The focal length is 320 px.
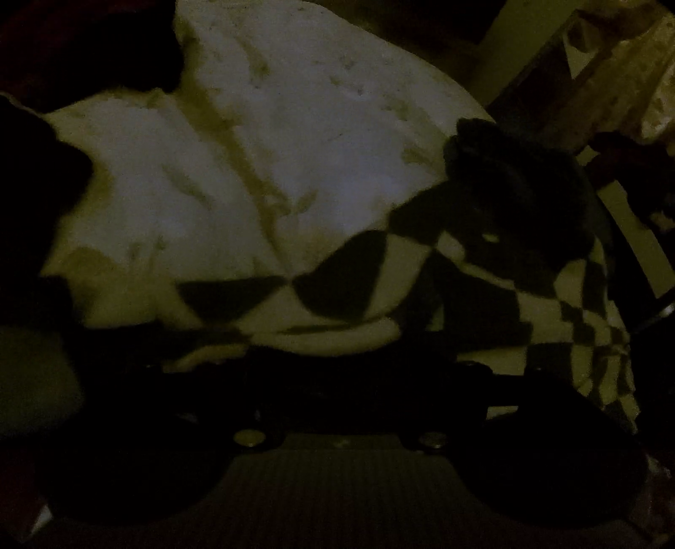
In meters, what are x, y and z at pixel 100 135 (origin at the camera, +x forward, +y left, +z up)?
(0.156, 0.172, 0.100)

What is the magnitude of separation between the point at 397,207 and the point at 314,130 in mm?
112

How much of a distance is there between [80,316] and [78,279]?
20 mm

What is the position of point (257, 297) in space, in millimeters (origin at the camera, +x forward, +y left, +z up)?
(162, 46, -11)

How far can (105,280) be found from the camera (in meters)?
0.117

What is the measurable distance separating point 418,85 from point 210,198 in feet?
1.560

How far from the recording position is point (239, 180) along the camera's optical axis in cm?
20.4

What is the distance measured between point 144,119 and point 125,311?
0.586 feet

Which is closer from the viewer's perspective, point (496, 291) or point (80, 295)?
point (80, 295)

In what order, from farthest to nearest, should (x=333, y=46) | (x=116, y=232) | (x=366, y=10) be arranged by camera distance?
(x=366, y=10) > (x=333, y=46) > (x=116, y=232)

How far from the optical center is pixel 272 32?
41.3cm

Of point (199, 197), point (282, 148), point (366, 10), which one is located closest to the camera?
point (199, 197)

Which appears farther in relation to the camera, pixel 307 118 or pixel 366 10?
pixel 366 10

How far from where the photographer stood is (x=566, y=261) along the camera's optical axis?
0.787 ft

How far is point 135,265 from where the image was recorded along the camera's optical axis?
0.128 meters

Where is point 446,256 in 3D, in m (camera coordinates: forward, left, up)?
(0.199, -0.068, 0.013)

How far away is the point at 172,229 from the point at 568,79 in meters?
2.129

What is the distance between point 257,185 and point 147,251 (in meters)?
0.095

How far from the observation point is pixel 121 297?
0.118m

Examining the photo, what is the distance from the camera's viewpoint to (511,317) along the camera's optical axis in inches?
7.19

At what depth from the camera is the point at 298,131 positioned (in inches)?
9.93

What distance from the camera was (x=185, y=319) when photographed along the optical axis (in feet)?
0.440

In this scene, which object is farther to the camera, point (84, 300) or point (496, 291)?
point (496, 291)
